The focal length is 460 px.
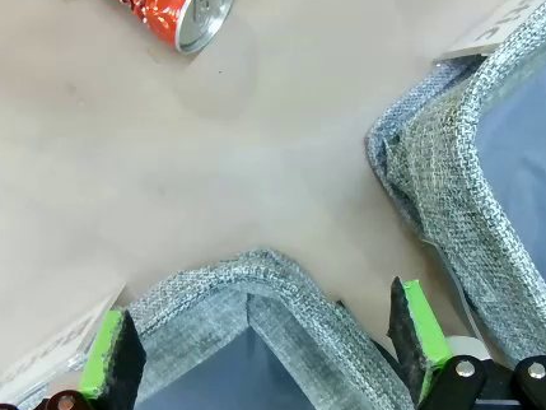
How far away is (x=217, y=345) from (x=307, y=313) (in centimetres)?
8.6

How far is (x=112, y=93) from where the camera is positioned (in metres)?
0.26

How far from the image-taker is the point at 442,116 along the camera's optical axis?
0.480 feet

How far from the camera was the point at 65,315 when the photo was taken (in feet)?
0.85

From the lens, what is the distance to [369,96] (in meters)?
0.25

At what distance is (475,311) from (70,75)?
11.00 inches

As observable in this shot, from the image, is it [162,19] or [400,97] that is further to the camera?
[400,97]

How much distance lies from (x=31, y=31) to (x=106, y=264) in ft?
0.56

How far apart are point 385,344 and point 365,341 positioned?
0.07 m

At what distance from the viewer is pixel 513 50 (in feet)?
0.41

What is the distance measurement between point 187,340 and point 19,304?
118 mm

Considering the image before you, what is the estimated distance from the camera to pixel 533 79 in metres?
0.23

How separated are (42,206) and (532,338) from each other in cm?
27.0

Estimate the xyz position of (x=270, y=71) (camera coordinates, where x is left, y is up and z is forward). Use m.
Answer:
(0.001, 0.075, 0.254)

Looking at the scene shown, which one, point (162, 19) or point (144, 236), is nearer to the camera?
point (162, 19)

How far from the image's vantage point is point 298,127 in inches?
9.87

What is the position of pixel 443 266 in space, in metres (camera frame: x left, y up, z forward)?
(-0.093, -0.034, 0.238)

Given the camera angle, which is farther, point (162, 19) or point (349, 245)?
point (349, 245)

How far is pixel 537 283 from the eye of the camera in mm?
127

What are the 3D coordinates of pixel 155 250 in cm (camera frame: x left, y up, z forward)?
(6.6, -2.6, 25.5)

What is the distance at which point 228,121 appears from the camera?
0.25m
